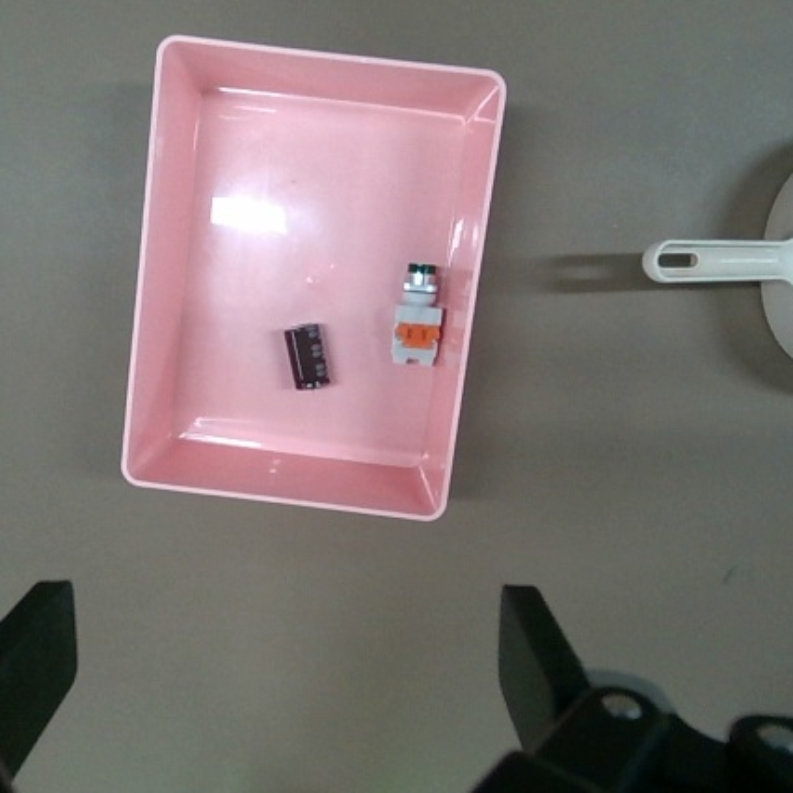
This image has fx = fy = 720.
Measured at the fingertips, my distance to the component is 43.0cm.
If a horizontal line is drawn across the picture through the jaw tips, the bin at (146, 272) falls above it.
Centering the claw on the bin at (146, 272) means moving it 12.4cm left and 8.9cm up.
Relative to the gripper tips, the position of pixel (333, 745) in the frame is lower.
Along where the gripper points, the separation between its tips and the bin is 36.1cm.
